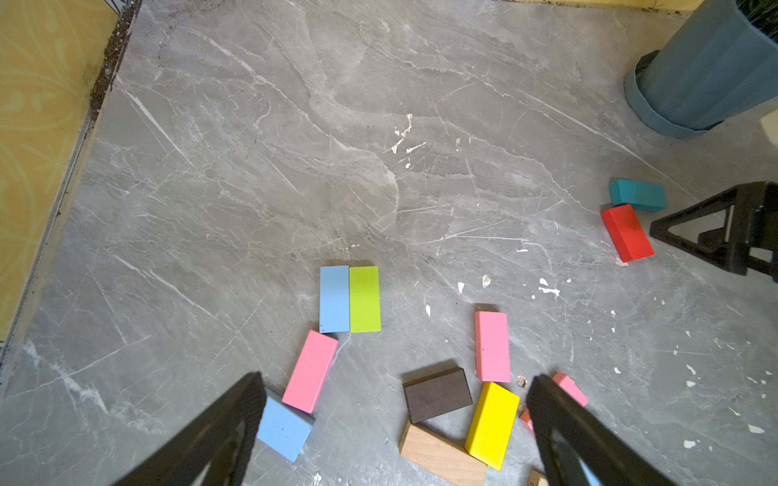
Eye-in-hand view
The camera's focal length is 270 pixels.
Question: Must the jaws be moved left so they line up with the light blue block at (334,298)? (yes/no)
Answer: yes

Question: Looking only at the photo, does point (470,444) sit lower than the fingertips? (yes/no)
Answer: yes

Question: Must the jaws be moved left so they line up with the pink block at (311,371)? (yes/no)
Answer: yes

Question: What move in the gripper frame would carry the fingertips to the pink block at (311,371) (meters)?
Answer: left: 0.07, then down: 0.13, then forward: 0.11

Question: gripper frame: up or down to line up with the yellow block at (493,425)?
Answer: down

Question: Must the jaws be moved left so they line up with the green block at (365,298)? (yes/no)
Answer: yes

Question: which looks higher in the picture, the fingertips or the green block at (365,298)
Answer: the green block at (365,298)

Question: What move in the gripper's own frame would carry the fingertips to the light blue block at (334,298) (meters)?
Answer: left: 0.06, then down: 0.09, then forward: 0.15

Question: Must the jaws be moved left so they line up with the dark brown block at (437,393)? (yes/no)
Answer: no

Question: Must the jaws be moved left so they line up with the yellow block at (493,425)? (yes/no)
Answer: no

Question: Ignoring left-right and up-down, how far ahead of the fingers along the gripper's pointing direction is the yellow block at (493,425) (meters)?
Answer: 0.09

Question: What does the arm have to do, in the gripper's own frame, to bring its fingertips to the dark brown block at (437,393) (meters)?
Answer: right: 0.04, then down: 0.15, then forward: 0.10

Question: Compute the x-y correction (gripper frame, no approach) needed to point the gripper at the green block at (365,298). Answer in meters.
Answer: left: 0.03, then down: 0.09

